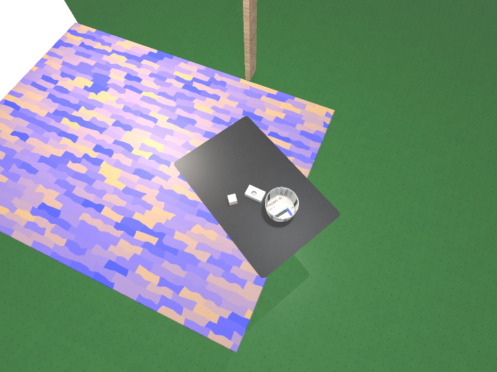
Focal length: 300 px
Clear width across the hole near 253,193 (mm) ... 22
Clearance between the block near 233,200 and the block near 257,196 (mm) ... 35
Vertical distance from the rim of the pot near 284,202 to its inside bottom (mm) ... 65
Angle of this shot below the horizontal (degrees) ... 67
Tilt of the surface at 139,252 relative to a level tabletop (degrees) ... 0
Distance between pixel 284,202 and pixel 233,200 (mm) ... 201
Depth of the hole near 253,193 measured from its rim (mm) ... 12
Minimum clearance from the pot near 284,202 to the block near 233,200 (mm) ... 110
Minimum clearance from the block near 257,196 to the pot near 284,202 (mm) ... 19
